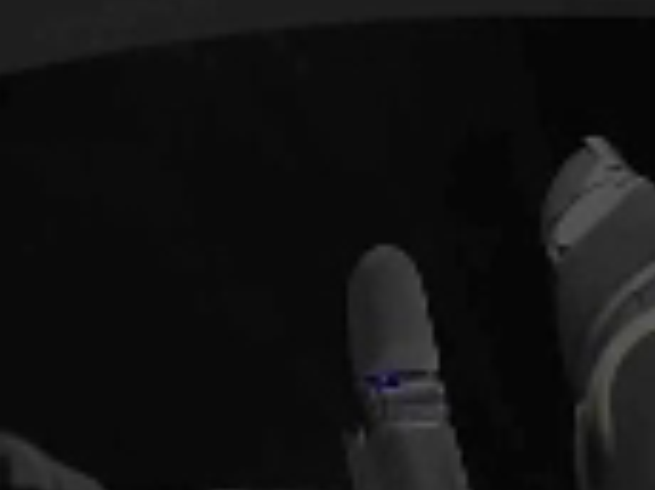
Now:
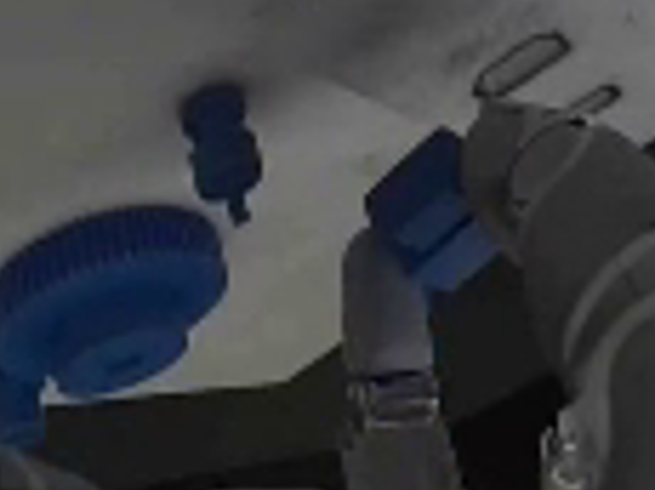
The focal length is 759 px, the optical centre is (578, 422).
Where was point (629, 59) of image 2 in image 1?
out of view
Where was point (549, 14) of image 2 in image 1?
out of view
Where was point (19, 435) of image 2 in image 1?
out of view
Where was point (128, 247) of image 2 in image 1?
out of view
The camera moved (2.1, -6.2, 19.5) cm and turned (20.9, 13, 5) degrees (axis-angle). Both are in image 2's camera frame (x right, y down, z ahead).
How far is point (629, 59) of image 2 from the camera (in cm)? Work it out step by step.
In image 1: out of view, so can't triangulate
Depth ≈ 18.9 cm
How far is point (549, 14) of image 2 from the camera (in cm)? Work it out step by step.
In image 1: out of view, so can't triangulate
Depth ≈ 15.1 cm
